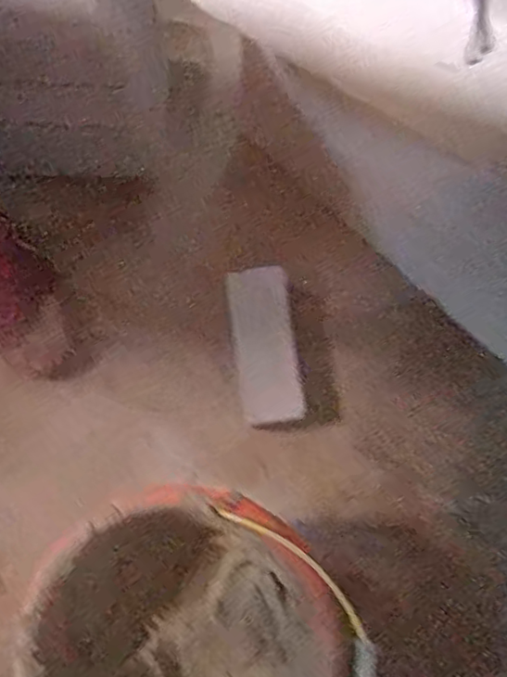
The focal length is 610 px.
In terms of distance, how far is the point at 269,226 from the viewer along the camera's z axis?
848mm

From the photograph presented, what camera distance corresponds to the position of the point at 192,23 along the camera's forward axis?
2.606 feet

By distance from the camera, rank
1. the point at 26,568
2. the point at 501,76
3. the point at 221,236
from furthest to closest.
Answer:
1. the point at 221,236
2. the point at 26,568
3. the point at 501,76

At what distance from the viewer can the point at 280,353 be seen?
0.804 meters

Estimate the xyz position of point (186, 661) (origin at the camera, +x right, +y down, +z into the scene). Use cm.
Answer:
(-7.1, 34.6, 65.3)

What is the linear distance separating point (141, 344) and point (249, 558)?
32.7cm

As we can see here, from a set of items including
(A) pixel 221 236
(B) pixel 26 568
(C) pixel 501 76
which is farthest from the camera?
(A) pixel 221 236

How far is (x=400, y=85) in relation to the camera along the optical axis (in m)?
0.541

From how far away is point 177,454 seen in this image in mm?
809

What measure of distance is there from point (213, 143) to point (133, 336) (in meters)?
0.288

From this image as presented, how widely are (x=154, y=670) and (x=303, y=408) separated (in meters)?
0.342

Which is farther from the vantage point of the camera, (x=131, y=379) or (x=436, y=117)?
(x=131, y=379)

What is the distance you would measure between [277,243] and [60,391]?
1.180 ft

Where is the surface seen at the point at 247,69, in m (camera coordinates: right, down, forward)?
(-0.007, -0.323, 0.737)

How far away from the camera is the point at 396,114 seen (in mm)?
570

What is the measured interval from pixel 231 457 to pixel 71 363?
25.4 centimetres

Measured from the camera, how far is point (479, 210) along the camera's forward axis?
53.0 cm

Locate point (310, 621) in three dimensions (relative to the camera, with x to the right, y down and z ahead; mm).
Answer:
(61, 299, 640)

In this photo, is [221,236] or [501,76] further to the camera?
[221,236]

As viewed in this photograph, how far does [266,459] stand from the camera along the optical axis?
0.797m

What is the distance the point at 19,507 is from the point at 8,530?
0.099 feet

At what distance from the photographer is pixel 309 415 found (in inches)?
30.90

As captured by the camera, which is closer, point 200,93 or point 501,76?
point 501,76
